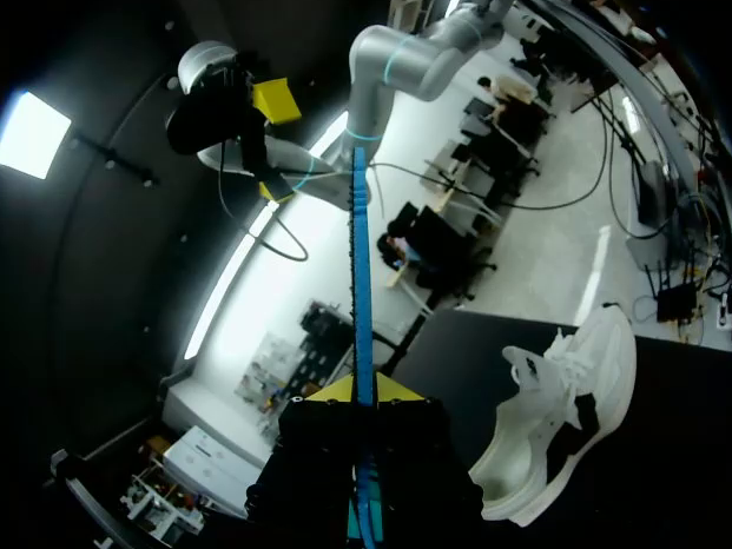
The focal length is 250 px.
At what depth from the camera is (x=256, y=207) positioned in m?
2.87

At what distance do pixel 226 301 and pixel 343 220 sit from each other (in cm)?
201.1

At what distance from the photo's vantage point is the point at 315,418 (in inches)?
2.64

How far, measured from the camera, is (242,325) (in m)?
3.14

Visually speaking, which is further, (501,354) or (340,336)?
(340,336)

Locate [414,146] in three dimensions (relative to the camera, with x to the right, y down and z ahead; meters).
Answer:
(0.725, -1.940, 3.373)

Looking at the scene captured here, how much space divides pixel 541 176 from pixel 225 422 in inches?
205.60

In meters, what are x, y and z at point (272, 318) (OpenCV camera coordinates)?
(-1.253, 0.589, 3.152)

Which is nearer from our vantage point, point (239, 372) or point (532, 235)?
point (532, 235)

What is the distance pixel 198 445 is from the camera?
2008 mm

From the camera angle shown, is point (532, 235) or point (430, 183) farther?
point (430, 183)

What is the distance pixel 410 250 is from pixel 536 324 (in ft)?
6.58

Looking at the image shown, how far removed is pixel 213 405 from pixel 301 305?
2143 mm

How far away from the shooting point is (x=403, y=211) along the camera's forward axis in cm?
219.4

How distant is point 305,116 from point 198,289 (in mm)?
2817

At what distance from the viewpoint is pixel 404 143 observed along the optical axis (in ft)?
11.06

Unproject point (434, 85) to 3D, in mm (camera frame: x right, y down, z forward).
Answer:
(113, -318, 317)

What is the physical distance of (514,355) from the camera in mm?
174

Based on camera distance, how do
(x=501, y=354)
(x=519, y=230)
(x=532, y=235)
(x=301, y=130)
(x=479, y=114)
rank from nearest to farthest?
(x=501, y=354) < (x=532, y=235) < (x=519, y=230) < (x=301, y=130) < (x=479, y=114)

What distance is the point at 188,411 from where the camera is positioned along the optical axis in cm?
240.3

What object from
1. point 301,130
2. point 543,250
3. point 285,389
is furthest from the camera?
point 301,130

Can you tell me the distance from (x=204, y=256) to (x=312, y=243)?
1.51 metres

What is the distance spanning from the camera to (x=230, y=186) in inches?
110.76
